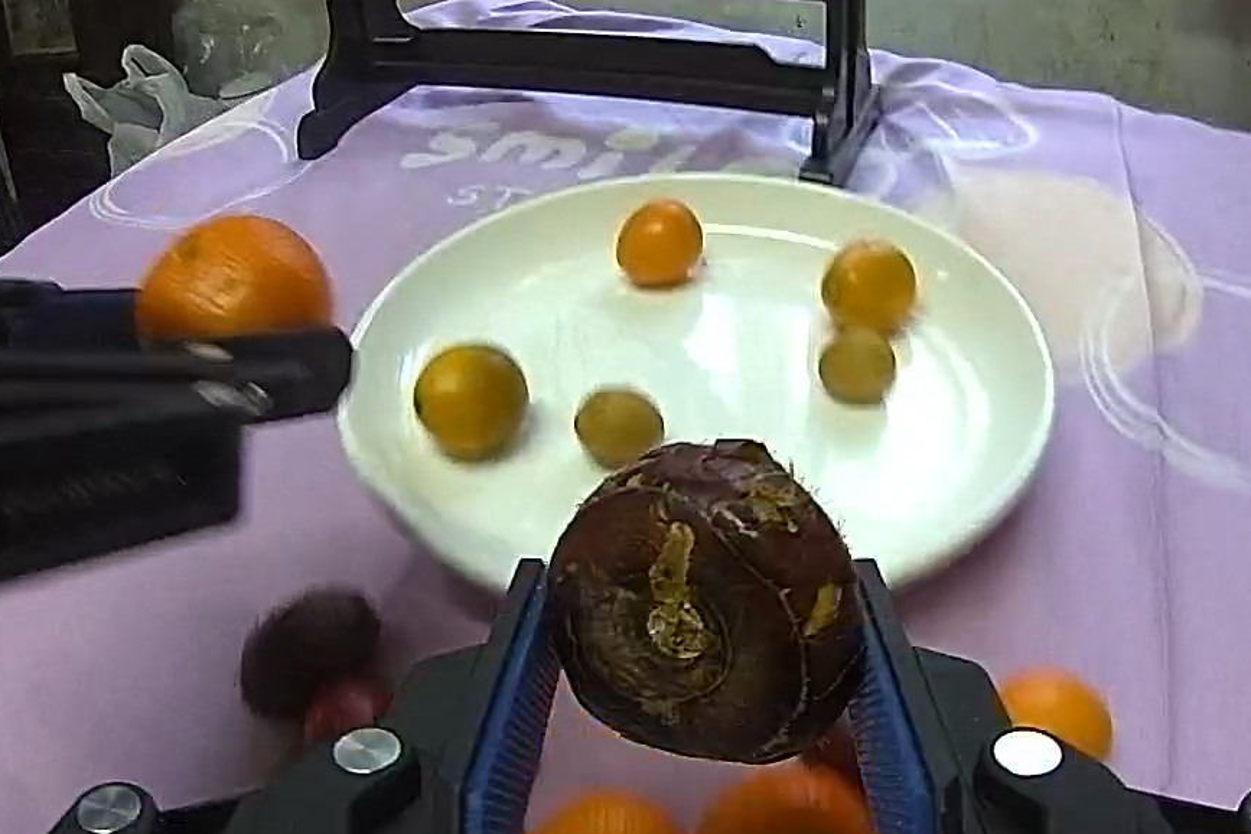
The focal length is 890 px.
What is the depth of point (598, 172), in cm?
48.1
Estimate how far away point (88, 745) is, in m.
0.210
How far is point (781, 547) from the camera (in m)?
0.097
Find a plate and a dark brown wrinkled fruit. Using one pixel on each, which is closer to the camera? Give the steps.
Plate: at (997, 416), depth ≈ 30.2 cm
Dark brown wrinkled fruit: at (703, 619), depth ≈ 9.8 cm
Comparison: 9.8 < 30.2
Answer: dark brown wrinkled fruit
